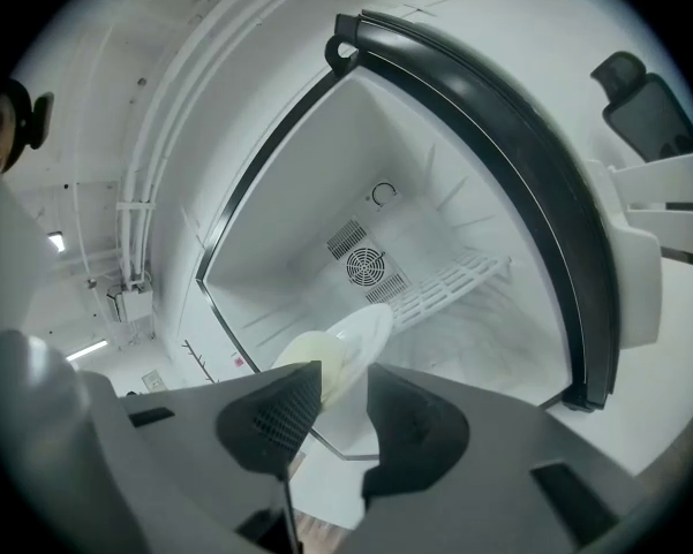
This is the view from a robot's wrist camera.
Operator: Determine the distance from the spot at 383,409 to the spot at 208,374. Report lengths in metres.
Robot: 2.558 metres.
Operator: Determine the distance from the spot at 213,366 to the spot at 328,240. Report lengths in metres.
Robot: 2.489 metres.
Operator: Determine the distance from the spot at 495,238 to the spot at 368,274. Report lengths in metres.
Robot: 0.240 metres.
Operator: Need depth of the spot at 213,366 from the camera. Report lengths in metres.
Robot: 1.763 metres.
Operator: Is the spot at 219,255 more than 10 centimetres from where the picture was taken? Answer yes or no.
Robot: Yes.
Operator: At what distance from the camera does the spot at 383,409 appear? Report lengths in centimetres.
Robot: 9.3 centimetres.
